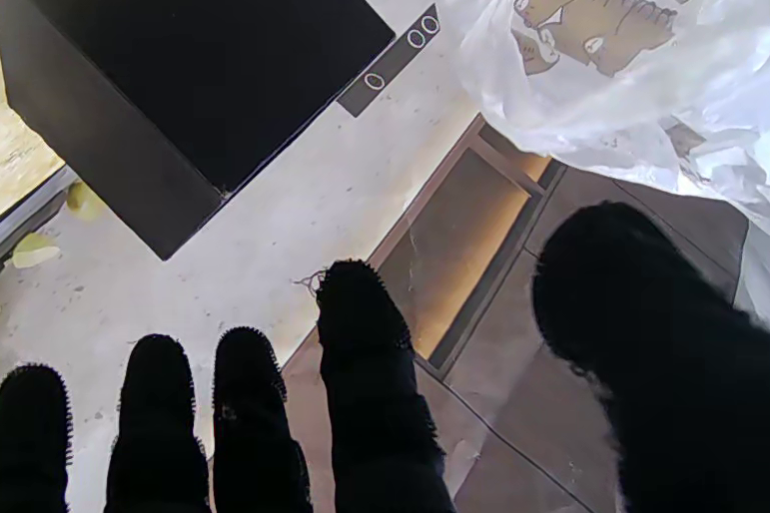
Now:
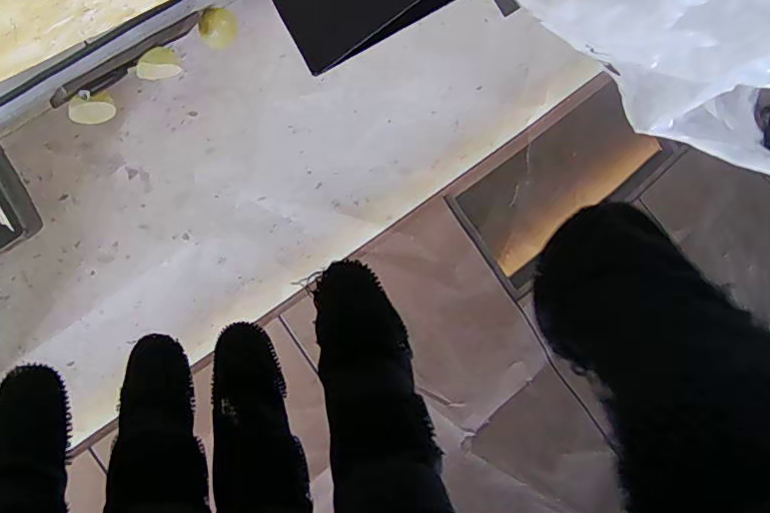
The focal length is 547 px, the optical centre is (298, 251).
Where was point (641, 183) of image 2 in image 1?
[522, 231]
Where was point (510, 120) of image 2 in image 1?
[388, 209]
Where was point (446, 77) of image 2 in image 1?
[317, 187]
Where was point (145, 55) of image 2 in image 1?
[19, 244]
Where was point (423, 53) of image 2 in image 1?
[290, 171]
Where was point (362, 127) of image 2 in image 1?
[248, 256]
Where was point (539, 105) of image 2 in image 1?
[410, 188]
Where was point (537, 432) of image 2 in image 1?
[499, 505]
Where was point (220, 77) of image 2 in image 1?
[97, 247]
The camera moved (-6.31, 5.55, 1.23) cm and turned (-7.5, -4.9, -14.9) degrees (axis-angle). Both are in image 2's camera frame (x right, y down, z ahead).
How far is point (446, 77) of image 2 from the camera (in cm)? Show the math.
Match in image 1: (317, 187)
Lens distortion: small
With the camera's turn undone = (317, 187) rotated by (7.5, 4.9, 14.9) degrees = (390, 126)
Parallax in x = 390 - 446 = -56 px
Pixels from centre = 390 - 298 = 92 px
Depth = (focal length * move right - pixels from centre * move ahead) / parallax = (547 * (-6.31) - 92 * 1.23) / (-56) = (-3451.57 - 113.16) / (-56) = -3564.73 / (-56) = 63.7 cm
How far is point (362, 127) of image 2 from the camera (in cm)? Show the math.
Match in image 1: (248, 256)
Lens distortion: small
With the camera's turn undone = (248, 256) rotated by (7.5, 4.9, 14.9) degrees = (304, 178)
Parallax in x = 304 - 362 = -58 px
Pixels from centre = 304 - 298 = 6 px
Depth = (focal length * move right - pixels from centre * move ahead) / parallax = (547 * (-6.31) - 6 * 1.23) / (-58) = (-3451.57 - 7.38) / (-58) = -3458.95 / (-58) = 59.6 cm
